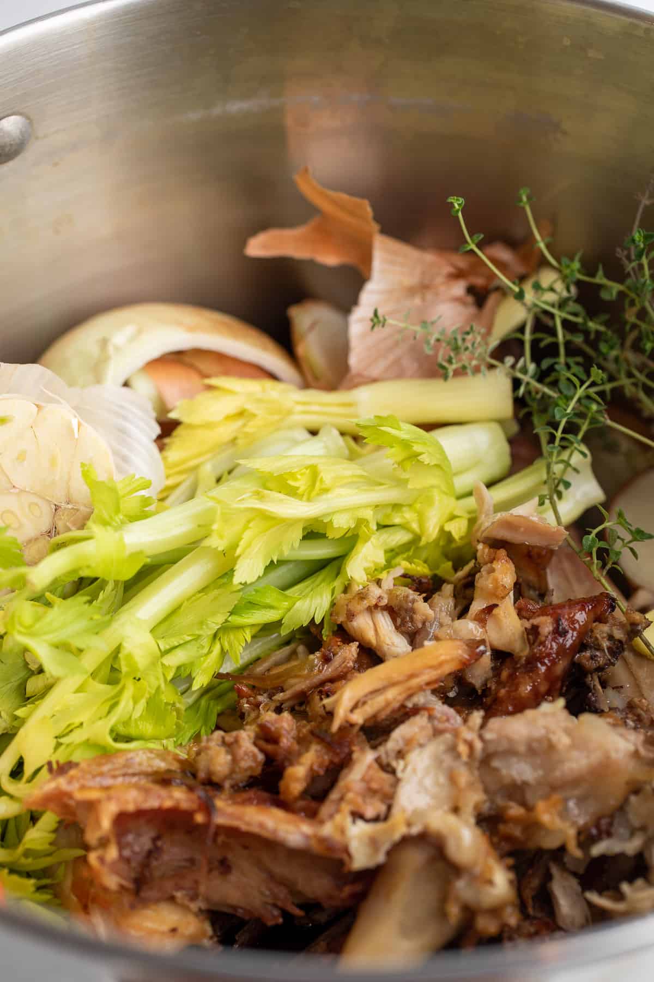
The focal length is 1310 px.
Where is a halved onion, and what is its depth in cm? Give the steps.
Position in the image: (165, 351)
Edges: (43, 353), (292, 360)
Size in pixels = sqrt((292 - 43)**2 + (360 - 353)**2) = 249 px
Real size ~ 8.0 cm
Depth = focal length * real size / size in pixels = 1310 * 8.0 / 249 = 42.1 cm
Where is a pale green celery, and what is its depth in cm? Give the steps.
Position in the image: (410, 401)
Edges: (294, 408), (512, 395)
Size in pixels = sqrt((512 - 294)**2 + (408 - 395)**2) = 218 px
Real size ~ 6.9 cm
Depth = focal length * real size / size in pixels = 1310 * 6.9 / 218 = 41.5 cm
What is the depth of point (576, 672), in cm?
33.9
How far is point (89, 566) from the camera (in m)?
0.333
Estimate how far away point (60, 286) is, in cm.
42.8
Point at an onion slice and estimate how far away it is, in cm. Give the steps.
Position in the image: (320, 343)
Edges: (311, 299), (328, 388)
Size in pixels = sqrt((328 - 311)**2 + (388 - 299)**2) = 91 px
Real size ~ 3.1 cm
Depth = focal length * real size / size in pixels = 1310 * 3.1 / 91 = 44.6 cm
